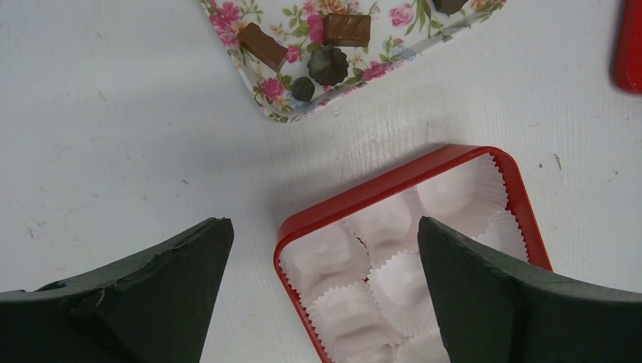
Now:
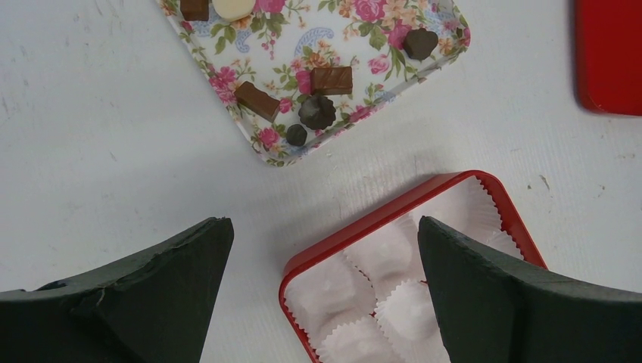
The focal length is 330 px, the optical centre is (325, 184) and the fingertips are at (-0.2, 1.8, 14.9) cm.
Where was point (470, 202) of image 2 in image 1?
[478, 177]
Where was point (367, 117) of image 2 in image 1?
[382, 76]
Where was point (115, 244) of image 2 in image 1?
[107, 190]
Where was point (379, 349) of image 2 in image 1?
[367, 310]
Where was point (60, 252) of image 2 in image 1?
[49, 193]
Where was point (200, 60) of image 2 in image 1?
out of view
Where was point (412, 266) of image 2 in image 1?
[409, 236]
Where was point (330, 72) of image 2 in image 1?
[346, 20]
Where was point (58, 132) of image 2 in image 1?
[39, 63]
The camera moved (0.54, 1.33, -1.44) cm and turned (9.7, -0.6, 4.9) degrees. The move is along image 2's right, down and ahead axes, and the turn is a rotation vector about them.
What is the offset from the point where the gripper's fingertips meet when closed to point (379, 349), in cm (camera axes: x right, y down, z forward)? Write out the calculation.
In image 1: (367, 310)
Lens distortion: small
Without the rotation = (367, 310) rotated by (-9.7, 0.6, -4.9) degrees = (388, 375)
Disparity in y = 375 - 349 = 26 px
Pixels from centre = 375 - 184 = 191 px
Depth = (focal length * move down - pixels from centre * move ahead) / disparity = (330 * 1.33 - 191 * (-1.44)) / 26 = (438.9 - (-275.04)) / 26 = 713.94 / 26 = 27.5 cm
Right of the camera = (x - centre x) * depth / focal length = (379 - 325) * 27.5 / 330 = 4.5 cm
Down from the camera = (y - centre y) * depth / focal length = (349 - 184) * 27.5 / 330 = 13.8 cm
Offset = (right, down, depth) - fingertips = (4.5, 13.8, 27.5) - (-0.2, 1.8, 14.9) = (4.7, 12.0, 12.6) cm
If I closed now, would that point be between the fingertips? no
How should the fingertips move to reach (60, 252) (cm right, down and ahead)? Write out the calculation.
In image 1: (49, 193)
Lens distortion: small
Without the rotation = (49, 193) rotated by (-9.7, 0.6, -4.9) degrees = (52, 273)
Disparity in y = 273 - 252 = 21 px
Pixels from centre = 273 - 184 = 89 px
Depth = (focal length * move down - pixels from centre * move ahead) / disparity = (330 * 1.33 - 89 * (-1.44)) / 21 = (438.9 - (-128.16)) / 21 = 567.06 / 21 = 27.0 cm
Right of the camera ~ -22.0 cm
Down from the camera ~ 5.6 cm
Offset = (right, down, depth) - fingertips = (-22.0, 5.6, 27.0) - (-0.2, 1.8, 14.9) = (-21.8, 3.8, 12.1) cm
If I closed now, would that point be between the fingertips? no
